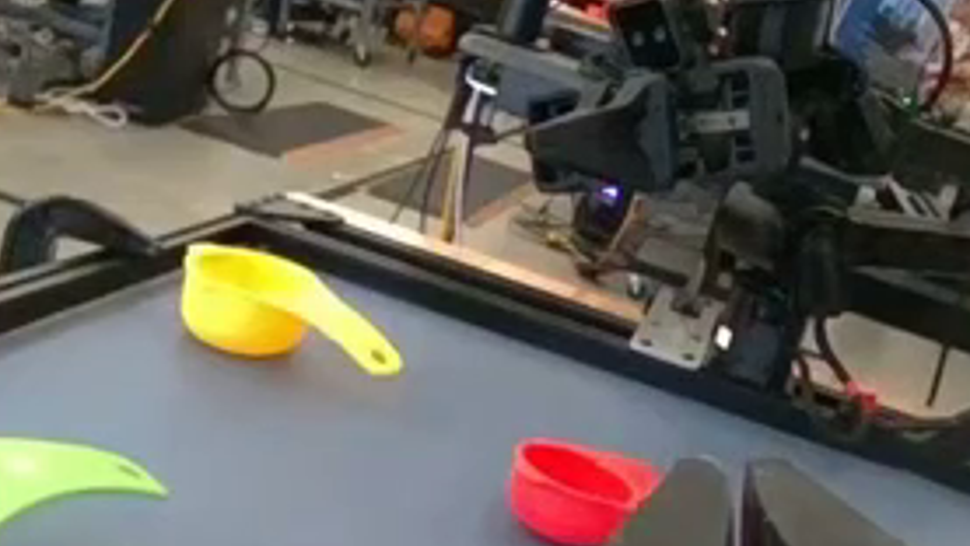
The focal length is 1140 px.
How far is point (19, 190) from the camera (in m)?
3.38
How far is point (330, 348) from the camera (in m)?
0.66
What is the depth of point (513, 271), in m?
0.89
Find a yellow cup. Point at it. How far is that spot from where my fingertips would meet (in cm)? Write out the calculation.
Where the fingertips would meet: pixel (738, 507), depth ≈ 11.0 cm
Yellow cup: pixel (253, 299), depth ≈ 60.5 cm
Forward = object depth − fingertip depth = 60.5 − 11.0 = 49.5 cm
Right of the fingertips ≈ -21.3 cm
Down from the fingertips ≈ -2.4 cm
Distance = √(forward² + right² + down²) = √(49.5² + (-21.3)² + (-2.4)²) = 53.9 cm
